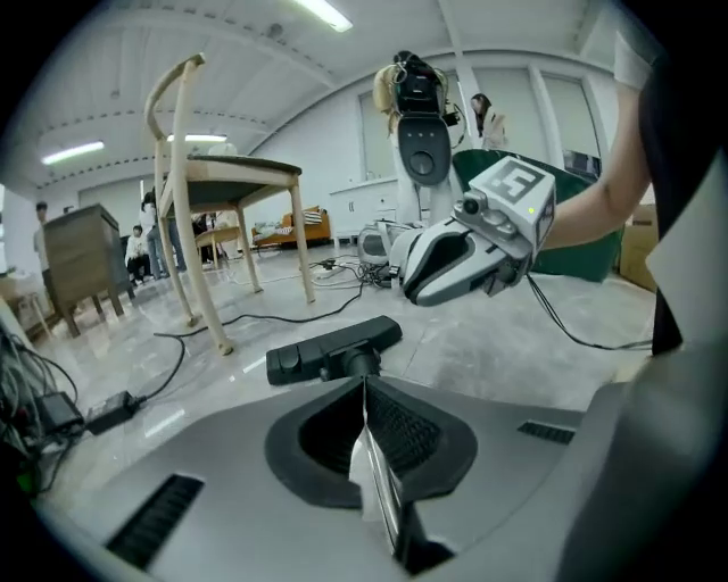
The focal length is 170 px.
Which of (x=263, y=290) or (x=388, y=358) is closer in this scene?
(x=388, y=358)

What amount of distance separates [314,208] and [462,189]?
2.542 metres

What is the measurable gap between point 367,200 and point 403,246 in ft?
5.819

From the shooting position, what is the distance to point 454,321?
391mm

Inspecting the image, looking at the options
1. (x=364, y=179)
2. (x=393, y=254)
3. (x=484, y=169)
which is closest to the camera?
(x=393, y=254)

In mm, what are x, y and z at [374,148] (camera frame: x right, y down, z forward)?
(171, -2197, 2161)

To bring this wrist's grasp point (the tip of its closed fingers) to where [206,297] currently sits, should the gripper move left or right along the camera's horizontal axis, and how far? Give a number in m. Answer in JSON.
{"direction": "left", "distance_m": 0.314}

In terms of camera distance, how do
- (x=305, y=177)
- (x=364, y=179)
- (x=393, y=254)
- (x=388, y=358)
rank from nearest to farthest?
(x=388, y=358) → (x=393, y=254) → (x=364, y=179) → (x=305, y=177)

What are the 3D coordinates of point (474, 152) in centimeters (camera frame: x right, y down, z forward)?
(59.6, -75.0, 67.2)

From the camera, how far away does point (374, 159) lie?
2.226 metres

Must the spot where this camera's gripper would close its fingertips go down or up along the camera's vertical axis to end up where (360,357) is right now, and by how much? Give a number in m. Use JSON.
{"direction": "down", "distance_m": 0.031}

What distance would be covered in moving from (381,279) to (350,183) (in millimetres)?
2503

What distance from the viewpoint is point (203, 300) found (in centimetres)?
26.1

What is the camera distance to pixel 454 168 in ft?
2.928

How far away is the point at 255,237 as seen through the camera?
10.437 ft

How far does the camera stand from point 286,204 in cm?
331.1

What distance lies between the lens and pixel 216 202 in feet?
1.533

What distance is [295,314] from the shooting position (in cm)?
48.3

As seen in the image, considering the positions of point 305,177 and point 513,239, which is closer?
point 513,239

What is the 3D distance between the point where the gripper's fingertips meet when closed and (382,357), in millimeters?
204

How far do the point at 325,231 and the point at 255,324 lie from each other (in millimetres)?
2702

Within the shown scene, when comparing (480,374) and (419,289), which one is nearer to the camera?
(419,289)

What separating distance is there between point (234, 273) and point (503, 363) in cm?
166.8

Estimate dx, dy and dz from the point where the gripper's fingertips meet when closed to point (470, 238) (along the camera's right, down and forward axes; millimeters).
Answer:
(112, -115, 60)

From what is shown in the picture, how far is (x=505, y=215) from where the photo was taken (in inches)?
5.53

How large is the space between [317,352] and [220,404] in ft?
0.608

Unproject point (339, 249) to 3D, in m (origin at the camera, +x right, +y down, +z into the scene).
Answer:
(-0.300, -0.539, 2.102)
